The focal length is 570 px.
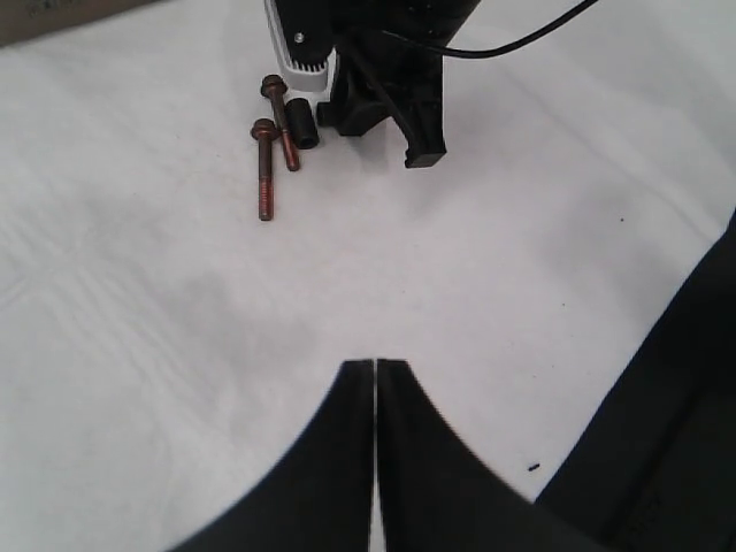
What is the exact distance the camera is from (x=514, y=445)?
13.85 inches

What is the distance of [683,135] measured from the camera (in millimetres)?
501

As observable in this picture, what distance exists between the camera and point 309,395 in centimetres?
33.6

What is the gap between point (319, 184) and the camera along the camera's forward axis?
1.298ft

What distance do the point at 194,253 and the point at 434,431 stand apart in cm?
29.4

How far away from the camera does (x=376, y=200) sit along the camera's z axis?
40.1cm

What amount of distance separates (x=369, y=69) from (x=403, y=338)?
166 millimetres

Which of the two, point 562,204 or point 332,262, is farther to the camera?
point 562,204

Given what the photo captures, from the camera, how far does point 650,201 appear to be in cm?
46.1

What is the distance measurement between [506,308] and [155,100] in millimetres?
280

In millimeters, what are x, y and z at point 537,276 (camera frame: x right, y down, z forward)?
(120, 18, 406)

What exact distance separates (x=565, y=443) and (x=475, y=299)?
0.345 ft

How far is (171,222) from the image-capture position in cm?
35.9

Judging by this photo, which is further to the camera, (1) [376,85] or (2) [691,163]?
(2) [691,163]

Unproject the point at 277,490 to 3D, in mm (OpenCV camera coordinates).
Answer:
(-11, 30, 71)

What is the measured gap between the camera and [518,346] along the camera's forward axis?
0.380 m

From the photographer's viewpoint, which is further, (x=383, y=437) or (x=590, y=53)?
(x=590, y=53)
